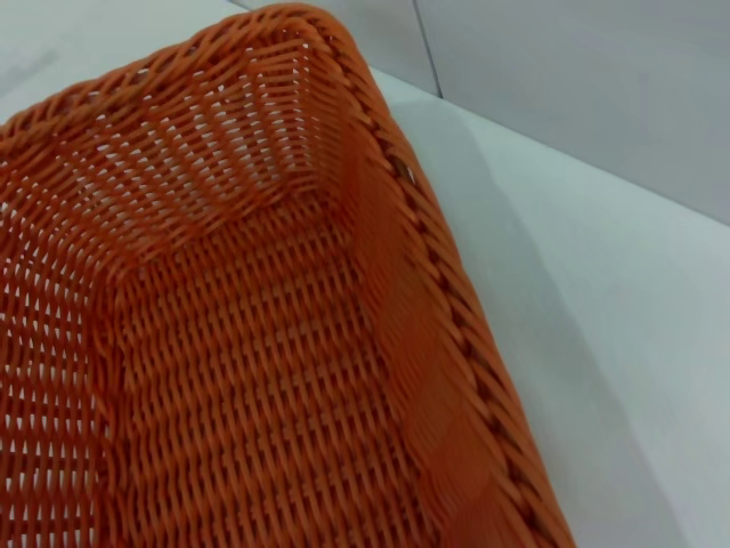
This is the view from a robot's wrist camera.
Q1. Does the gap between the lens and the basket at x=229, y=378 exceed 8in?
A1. Yes

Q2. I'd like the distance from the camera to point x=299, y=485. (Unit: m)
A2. 0.319m

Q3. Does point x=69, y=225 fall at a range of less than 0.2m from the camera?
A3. No

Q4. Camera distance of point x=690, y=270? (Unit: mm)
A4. 324mm

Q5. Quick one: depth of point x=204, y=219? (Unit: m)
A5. 0.406m

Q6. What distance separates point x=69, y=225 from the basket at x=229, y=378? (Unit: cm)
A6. 12.1cm

